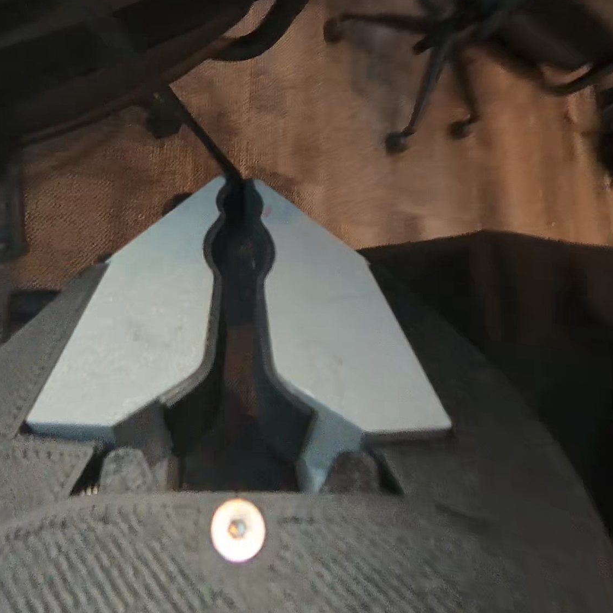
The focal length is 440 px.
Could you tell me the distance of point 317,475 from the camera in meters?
0.080

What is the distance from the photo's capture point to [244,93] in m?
1.019

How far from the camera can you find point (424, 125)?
1.505 metres

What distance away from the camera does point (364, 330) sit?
85 millimetres

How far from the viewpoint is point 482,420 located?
7.4 cm

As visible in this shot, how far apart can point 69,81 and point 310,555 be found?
1.427 ft

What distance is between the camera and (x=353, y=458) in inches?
2.63

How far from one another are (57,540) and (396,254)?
1.619 feet

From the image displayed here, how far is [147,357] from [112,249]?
0.819 metres

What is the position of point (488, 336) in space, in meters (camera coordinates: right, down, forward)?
(0.131, 0.016, 0.359)

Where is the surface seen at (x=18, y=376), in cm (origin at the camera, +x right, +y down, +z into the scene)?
(-4.7, 1.1, 6.9)

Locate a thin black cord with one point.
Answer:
(189, 122)

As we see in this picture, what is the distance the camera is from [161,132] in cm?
84.6

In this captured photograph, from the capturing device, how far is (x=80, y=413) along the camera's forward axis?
0.216 feet
